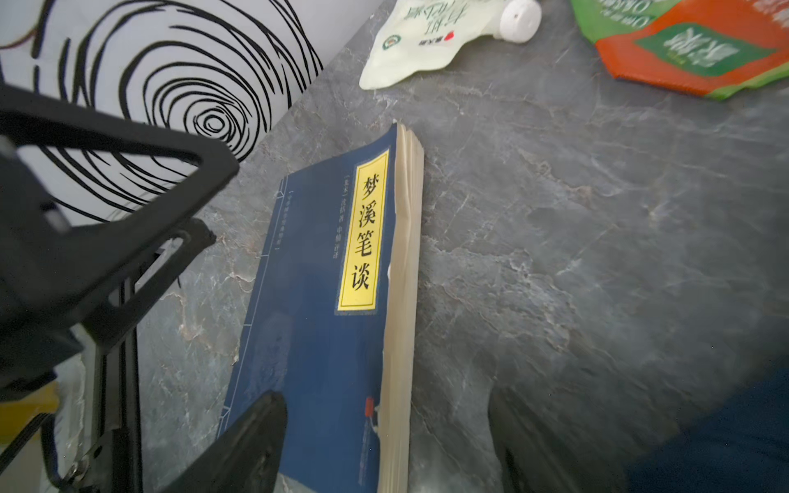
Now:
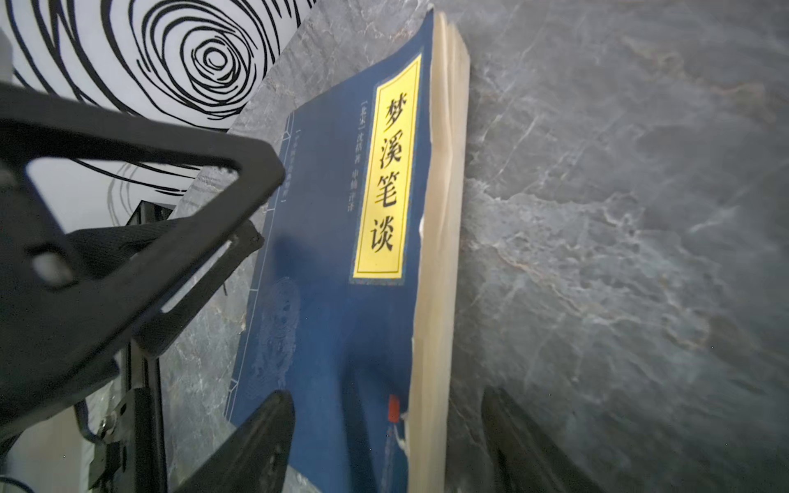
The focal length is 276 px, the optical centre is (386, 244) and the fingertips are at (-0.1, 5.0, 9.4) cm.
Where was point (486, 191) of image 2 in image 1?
[436, 245]
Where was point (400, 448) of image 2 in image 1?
[374, 433]
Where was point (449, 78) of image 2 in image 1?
[408, 168]
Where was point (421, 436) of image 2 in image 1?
[389, 425]
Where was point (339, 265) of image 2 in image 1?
[326, 301]
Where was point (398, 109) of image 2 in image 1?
[373, 185]
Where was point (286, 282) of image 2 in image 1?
[279, 317]
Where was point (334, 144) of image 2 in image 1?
[322, 206]
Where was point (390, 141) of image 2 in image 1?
[366, 208]
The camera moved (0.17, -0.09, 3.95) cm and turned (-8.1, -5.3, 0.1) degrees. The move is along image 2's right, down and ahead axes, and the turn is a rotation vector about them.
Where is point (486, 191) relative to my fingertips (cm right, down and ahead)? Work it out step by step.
In image 1: (436, 245)
Lens distortion: small
Corrected for the turn = (436, 245) rotated by (8.1, 5.3, -0.1) degrees = (464, 205)
Parallax in x = 464 − 486 = -22 px
Pixels from centre = 464 − 386 = 78 px
Depth = (focal length × move right − pixels from centre × move ahead) ÷ parallax = (276 × 0.17 − 78 × 3.95) ÷ (-22) = (46.92 − 308.1) ÷ (-22) = -261.18 ÷ (-22) = 11.9 cm
Right of the camera = (x − centre x) × depth ÷ focal length = (486 − 386) × 11.9 ÷ 276 = 4.3 cm
Down from the camera = (y − centre y) × depth ÷ focal length = (191 − 244) × 11.9 ÷ 276 = -2.3 cm
From the fingertips = (right, down, depth) − fingertips = (4.3, -2.3, 11.9) − (-0.1, 5.0, 9.4) = (4.4, -7.3, 2.5) cm
Between the fingers? no
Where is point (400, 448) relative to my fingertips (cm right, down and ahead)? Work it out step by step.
In image 1: (374, 433)
Lens distortion: small
Corrected for the turn = (374, 433) rotated by (8.1, 5.3, -0.1) degrees = (400, 380)
Parallax in y = 380 − 448 = -68 px
Pixels from centre = 380 − 244 = 136 px
Depth = (focal length × move down − pixels from centre × move ahead) ÷ parallax = (276 × (-0.09) − 136 × 3.95) ÷ (-68) = (-24.84 − 537.2) ÷ (-68) = -562.04 ÷ (-68) = 8.3 cm
Right of the camera ≈ 0.4 cm
Down from the camera ≈ 5.7 cm
From the fingertips = (right, down, depth) − fingertips = (0.4, 5.7, 8.3) − (-0.1, 5.0, 9.4) = (0.5, 0.7, -1.1) cm
Between the fingers? yes
